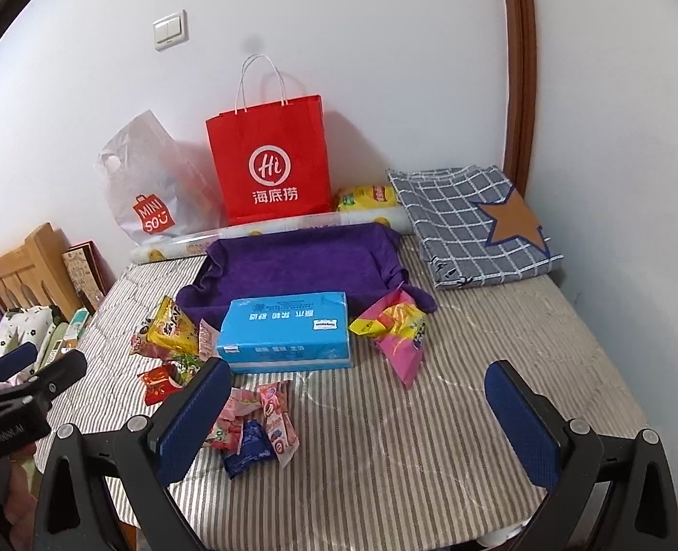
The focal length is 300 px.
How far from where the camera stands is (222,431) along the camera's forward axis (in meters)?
0.259

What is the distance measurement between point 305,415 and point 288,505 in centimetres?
10.7

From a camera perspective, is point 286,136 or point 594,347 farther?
point 286,136

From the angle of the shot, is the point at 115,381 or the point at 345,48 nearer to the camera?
the point at 115,381

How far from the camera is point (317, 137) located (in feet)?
1.685

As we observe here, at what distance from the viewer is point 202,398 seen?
87mm

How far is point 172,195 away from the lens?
534 mm

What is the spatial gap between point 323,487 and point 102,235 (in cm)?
94.4

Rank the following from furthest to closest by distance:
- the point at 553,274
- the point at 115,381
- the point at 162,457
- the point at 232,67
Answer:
the point at 553,274 > the point at 232,67 > the point at 115,381 > the point at 162,457

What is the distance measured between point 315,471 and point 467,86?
0.775 meters

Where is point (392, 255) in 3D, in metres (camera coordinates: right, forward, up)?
(0.084, 0.468, 0.031)

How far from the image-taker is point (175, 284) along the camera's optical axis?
0.530 metres

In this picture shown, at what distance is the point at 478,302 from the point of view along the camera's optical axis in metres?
0.418

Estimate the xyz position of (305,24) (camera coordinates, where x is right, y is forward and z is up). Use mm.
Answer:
(-81, 464, 527)

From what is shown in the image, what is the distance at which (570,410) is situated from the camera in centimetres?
24.9

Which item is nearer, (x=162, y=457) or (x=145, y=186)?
(x=162, y=457)

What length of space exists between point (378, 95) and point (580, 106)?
0.437 m

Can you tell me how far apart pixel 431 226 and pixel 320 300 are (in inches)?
9.61

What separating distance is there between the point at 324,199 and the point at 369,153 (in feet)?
0.570

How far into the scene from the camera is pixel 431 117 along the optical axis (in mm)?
602

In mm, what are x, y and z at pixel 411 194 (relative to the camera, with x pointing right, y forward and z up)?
(136, 539, 154)

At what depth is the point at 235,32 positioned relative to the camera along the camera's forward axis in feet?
1.503

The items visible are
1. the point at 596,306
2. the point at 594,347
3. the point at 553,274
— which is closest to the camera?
the point at 594,347
